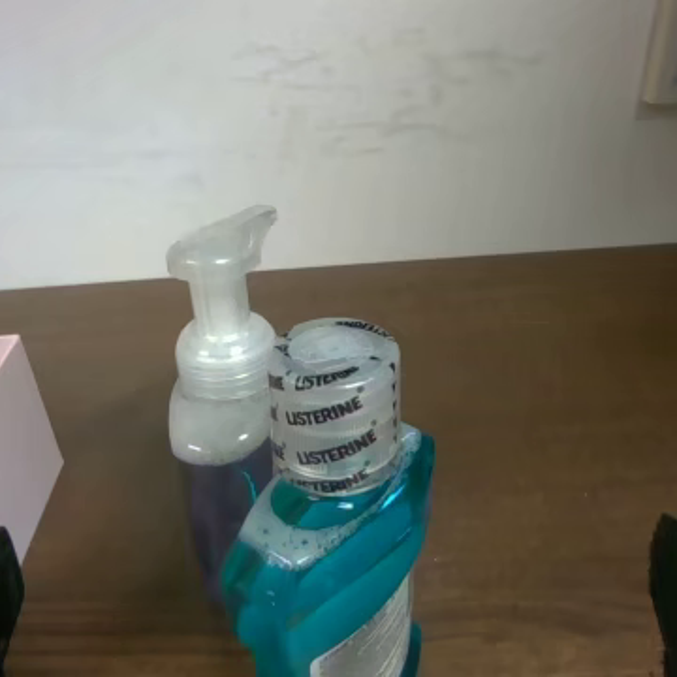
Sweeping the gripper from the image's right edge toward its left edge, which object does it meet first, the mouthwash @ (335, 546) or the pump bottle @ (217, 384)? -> the mouthwash
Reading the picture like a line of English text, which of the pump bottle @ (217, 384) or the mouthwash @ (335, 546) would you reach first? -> the pump bottle
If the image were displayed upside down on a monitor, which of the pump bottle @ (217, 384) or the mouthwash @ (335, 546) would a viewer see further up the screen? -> the mouthwash
